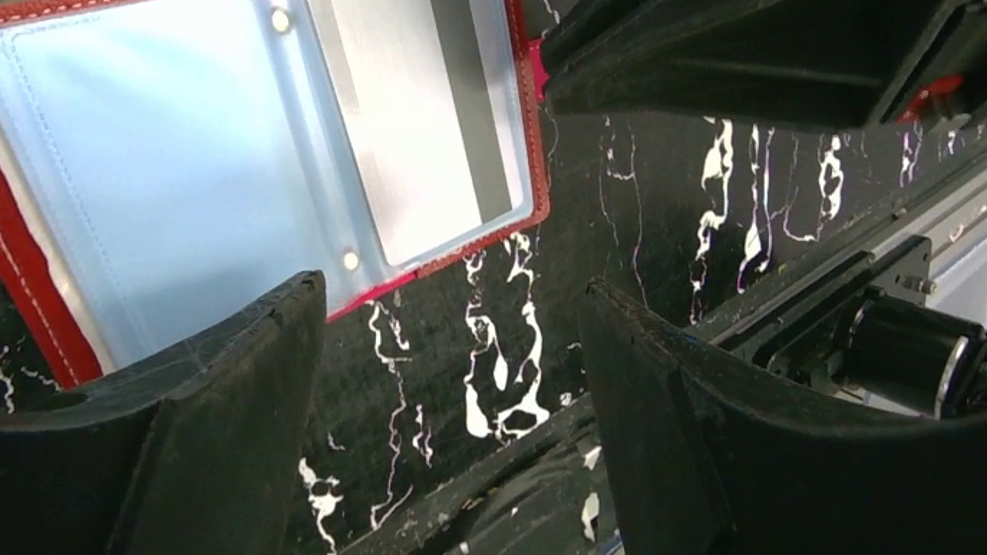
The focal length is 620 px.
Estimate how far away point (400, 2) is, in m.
0.176
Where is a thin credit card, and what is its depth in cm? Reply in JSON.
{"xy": [392, 13], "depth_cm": 17.6}
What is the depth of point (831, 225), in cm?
36.5
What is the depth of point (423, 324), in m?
0.216
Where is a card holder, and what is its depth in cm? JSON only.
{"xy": [266, 125], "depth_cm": 16.4}
